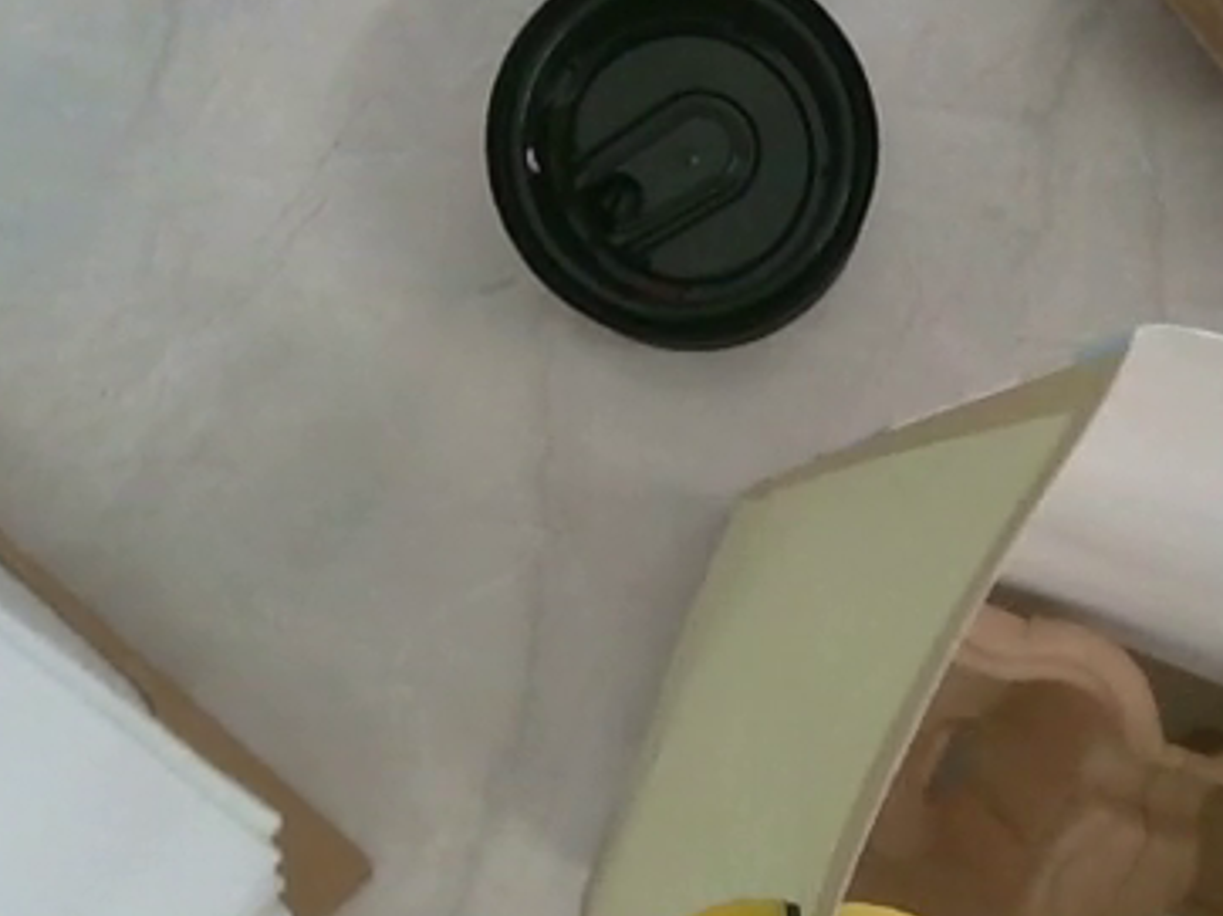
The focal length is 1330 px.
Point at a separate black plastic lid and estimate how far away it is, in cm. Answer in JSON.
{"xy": [684, 136], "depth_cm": 32.1}
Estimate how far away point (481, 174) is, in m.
0.359
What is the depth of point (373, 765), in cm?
34.9
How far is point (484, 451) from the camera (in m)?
0.355
